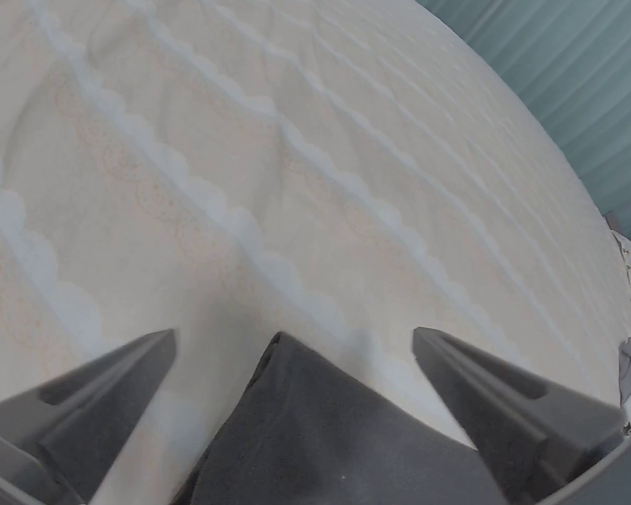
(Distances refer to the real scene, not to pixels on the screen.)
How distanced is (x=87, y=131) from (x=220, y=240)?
9.2cm

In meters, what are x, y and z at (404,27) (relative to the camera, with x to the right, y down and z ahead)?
(0.193, -0.445, 0.417)

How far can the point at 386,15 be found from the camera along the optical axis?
40.0 centimetres

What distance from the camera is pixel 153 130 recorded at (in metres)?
0.12

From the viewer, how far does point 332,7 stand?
289 millimetres

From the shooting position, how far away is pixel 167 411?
3.39 inches

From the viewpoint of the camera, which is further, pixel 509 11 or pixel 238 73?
pixel 509 11

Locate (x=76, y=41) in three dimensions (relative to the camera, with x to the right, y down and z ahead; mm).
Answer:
(-157, -132, 100)

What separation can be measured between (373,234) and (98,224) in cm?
14.6

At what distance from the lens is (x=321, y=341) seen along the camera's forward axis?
12.8 centimetres

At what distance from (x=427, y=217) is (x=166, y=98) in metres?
0.20

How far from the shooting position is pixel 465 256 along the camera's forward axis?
20.5 centimetres

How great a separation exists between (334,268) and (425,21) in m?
0.87

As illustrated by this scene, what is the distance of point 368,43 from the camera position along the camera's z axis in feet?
0.93

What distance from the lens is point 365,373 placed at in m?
0.13

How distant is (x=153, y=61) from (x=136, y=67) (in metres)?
0.01

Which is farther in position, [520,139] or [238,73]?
[520,139]

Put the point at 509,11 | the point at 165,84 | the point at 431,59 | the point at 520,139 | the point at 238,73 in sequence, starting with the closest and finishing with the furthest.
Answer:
1. the point at 165,84
2. the point at 238,73
3. the point at 431,59
4. the point at 520,139
5. the point at 509,11

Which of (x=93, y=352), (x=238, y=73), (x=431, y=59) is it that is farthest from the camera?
(x=431, y=59)

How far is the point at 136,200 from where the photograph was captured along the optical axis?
0.10m

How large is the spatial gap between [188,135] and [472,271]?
0.23 m

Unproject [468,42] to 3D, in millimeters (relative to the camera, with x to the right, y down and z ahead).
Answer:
(786, -982, 971)

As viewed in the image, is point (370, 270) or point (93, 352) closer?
point (93, 352)
